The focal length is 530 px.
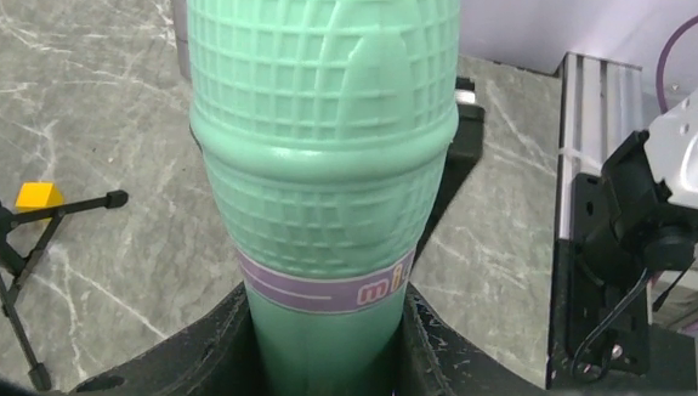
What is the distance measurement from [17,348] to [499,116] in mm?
508

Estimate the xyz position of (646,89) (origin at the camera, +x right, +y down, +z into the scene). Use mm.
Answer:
(359, -131, 630)

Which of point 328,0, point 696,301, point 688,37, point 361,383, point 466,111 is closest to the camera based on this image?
point 328,0

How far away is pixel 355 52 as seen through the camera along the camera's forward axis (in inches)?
2.68

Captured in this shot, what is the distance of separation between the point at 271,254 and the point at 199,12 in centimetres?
3.8

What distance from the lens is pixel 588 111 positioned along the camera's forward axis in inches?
23.54

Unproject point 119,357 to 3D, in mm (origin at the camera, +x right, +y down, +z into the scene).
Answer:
(-181, 126, 407)

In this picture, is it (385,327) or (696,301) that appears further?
(696,301)

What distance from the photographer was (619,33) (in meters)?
0.617

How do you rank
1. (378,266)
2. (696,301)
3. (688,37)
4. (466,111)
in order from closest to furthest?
(378,266) < (466,111) < (696,301) < (688,37)

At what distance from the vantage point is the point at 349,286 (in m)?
0.092

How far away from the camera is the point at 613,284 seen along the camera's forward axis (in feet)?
1.485

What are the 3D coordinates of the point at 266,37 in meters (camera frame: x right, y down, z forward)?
(-0.010, -0.020, 0.068)

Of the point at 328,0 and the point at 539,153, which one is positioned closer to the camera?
the point at 328,0

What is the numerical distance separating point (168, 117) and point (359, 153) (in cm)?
51.4

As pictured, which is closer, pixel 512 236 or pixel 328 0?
pixel 328 0

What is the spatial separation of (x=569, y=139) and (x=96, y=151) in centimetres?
49.0

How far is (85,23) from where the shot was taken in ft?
2.017

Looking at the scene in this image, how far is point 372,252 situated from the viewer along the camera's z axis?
0.088 m

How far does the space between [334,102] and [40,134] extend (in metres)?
0.545

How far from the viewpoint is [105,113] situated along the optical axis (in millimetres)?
543

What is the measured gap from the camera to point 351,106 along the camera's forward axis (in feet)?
0.233
